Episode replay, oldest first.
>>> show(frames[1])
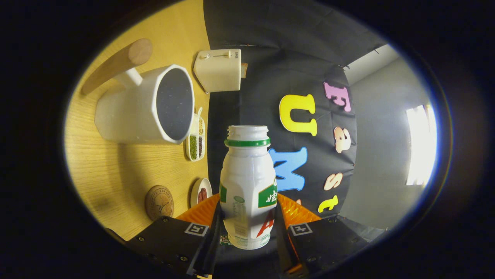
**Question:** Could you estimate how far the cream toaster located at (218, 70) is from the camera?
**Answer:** In camera coordinates, the cream toaster located at (218, 70) has a depth of 43.7 cm.

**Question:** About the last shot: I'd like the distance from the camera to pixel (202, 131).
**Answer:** Relative to the camera, pixel (202, 131) sits at a depth of 53.1 cm.

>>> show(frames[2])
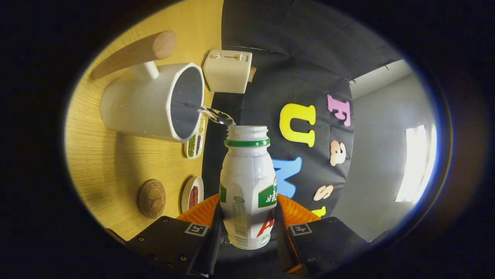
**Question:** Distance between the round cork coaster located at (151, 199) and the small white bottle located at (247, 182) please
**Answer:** The direct distance between the round cork coaster located at (151, 199) and the small white bottle located at (247, 182) works out to 22.7 cm.

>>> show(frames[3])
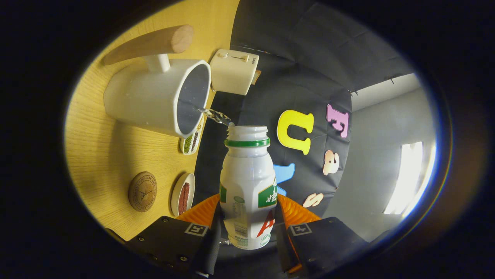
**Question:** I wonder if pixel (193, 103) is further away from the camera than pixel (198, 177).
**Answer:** No

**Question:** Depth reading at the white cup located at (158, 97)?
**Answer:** The white cup located at (158, 97) sits 6.7 cm from the camera.

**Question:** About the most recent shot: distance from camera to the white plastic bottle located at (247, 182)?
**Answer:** The white plastic bottle located at (247, 182) has a depth from the camera of 9.4 cm.

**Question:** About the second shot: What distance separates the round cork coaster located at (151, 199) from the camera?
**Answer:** The round cork coaster located at (151, 199) lies at roughly 16.9 cm from the camera.

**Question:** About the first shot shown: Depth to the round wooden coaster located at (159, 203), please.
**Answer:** The image puts the round wooden coaster located at (159, 203) at a depth of 17.8 cm.

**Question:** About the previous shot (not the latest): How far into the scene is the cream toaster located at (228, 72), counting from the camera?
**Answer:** Measured from the camera, the cream toaster located at (228, 72) is 46.2 cm away.

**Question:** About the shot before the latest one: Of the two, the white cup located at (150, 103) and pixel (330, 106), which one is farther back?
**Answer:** Looking at the white cup located at (150, 103) and pixel (330, 106), the one further back is pixel (330, 106).

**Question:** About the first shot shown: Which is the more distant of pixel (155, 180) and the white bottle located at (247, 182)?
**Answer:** Between pixel (155, 180) and the white bottle located at (247, 182), the one lying at greater depth is pixel (155, 180).

